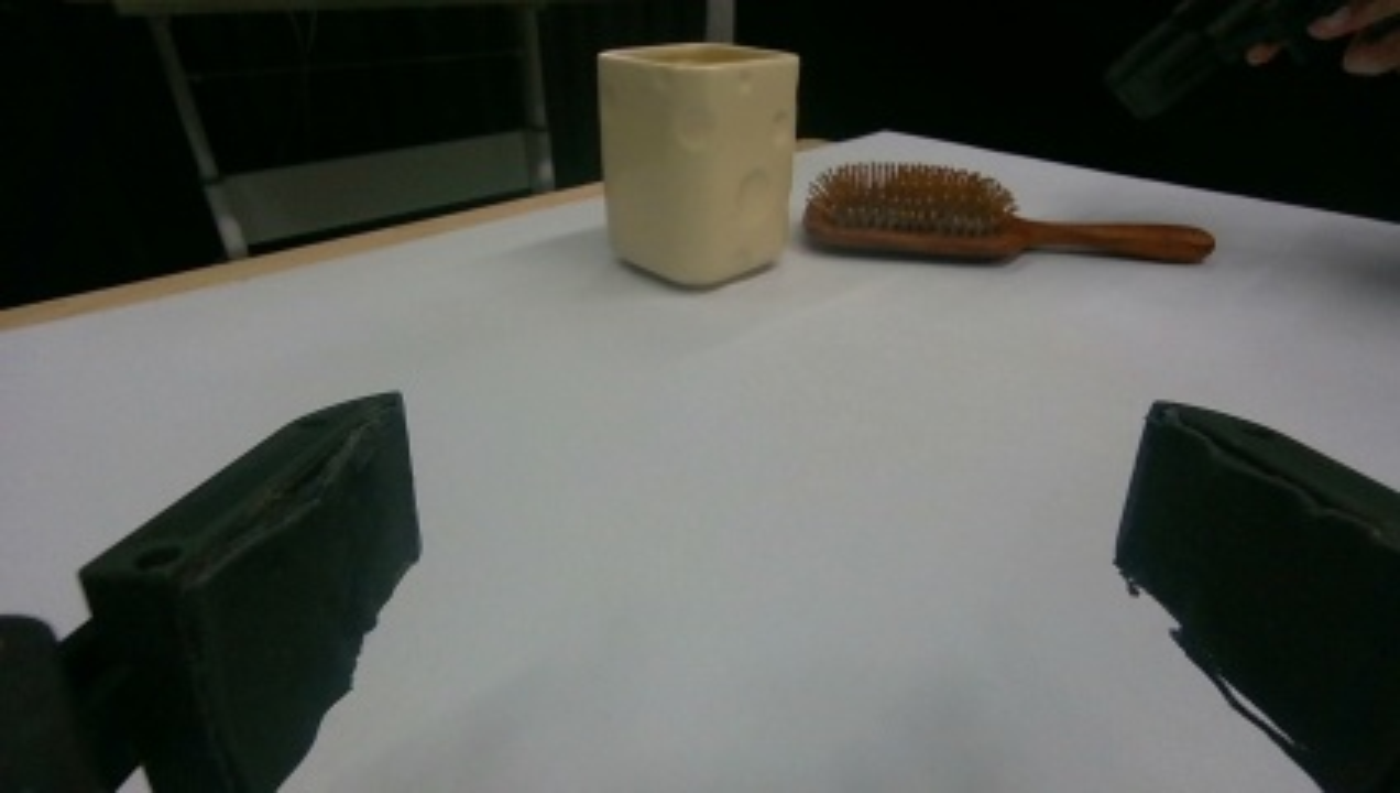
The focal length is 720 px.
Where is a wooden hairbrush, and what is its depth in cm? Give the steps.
Pixel: (896, 206)
Edges: (812, 199), (1210, 236)
Size in the image = sqrt((1210 - 812)^2 + (236 - 199)^2) = 400 px
Physical size ≈ 23.5 cm
Distance = focal length * physical size / size in the image = 720 * 23.5 / 400 = 42.3 cm
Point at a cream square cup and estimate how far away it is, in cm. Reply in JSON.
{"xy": [698, 100], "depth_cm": 32.8}
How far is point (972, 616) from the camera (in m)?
0.194
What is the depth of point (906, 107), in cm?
115.2
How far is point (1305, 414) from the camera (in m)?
0.283
